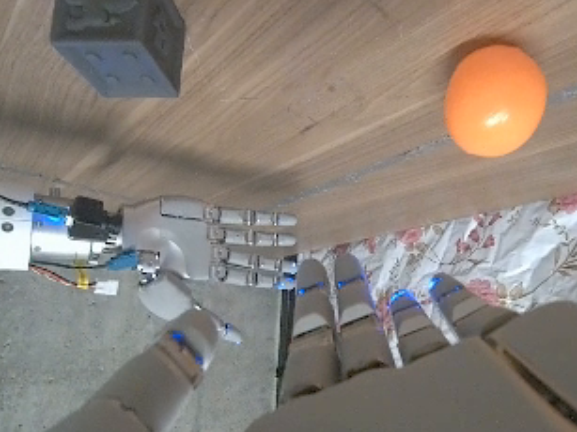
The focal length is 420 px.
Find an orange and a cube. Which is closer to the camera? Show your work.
Orange: pixel (495, 100), depth ≈ 29.8 cm
Cube: pixel (121, 27), depth ≈ 24.7 cm
Depths: 24.7 < 29.8
Answer: cube
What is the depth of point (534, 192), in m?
0.61
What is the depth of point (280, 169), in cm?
55.4
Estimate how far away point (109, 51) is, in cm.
25.4
